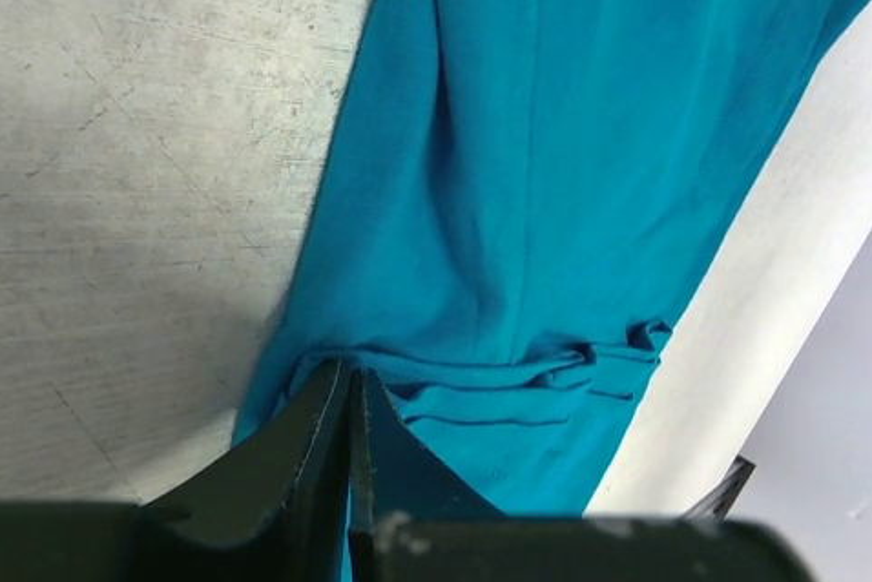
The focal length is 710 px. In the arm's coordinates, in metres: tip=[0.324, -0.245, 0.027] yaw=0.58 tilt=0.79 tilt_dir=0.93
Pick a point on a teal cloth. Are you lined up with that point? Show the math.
Teal cloth: at (599, 30)
Spot straight below the gripper: (315, 352)
Gap right in the picture ≈ 0.070 m
Gap up in the picture ≈ 0.058 m
Picture right, in the arm's axes = (cos(yaw), sin(yaw)) = (cos(0.58), sin(0.58)) = (0.836, 0.548)
Picture up, in the arm's axes = (-sin(yaw), cos(yaw)) = (-0.548, 0.836)
Move = gap right * picture right + gap up * picture up = 0.070 * (0.836, 0.548) + 0.058 * (-0.548, 0.836) = (0.027, 0.087) m
Target = tip + move = (0.324, -0.245) + (0.027, 0.087) = (0.351, -0.158) m
Distance to move = sqrt(0.027^2 + 0.087^2) = 0.091 m
Lined up (within 0.02 m)? 0.091 >= 0.02, so no
